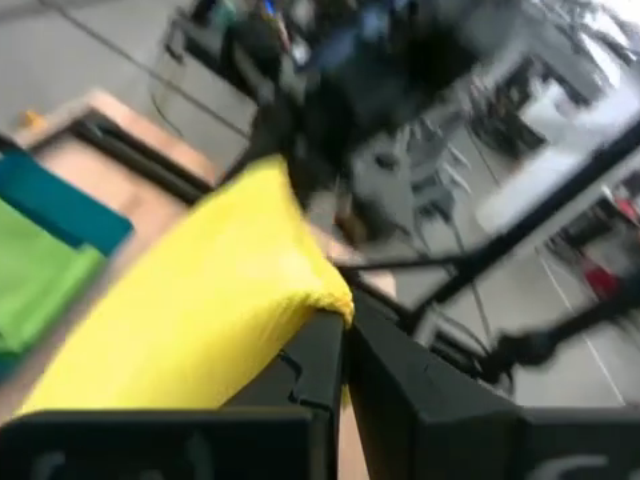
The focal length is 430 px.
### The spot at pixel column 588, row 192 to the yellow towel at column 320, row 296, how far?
0.71 m

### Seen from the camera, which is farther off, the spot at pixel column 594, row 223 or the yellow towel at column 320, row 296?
the spot at pixel column 594, row 223

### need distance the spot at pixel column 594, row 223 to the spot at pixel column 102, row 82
4.95 m

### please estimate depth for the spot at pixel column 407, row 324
0.89 m

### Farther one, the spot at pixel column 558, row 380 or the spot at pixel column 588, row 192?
the spot at pixel column 558, row 380

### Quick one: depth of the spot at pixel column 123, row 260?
0.60 m

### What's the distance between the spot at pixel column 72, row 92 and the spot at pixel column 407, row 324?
2.01 m

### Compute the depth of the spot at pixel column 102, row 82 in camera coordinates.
2.25 m

